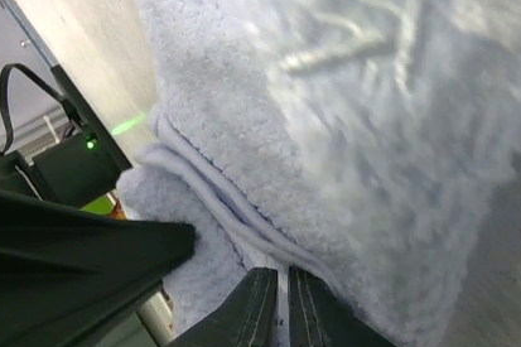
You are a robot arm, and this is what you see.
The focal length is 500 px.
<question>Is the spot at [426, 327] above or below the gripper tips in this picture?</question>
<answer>In the picture, the spot at [426, 327] is below the gripper tips.</answer>
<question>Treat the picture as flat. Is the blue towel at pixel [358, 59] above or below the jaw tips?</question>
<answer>The blue towel at pixel [358, 59] appears above the jaw tips in the picture.</answer>
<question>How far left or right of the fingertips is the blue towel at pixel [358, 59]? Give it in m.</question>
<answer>It comes to 0.016 m to the right.</answer>
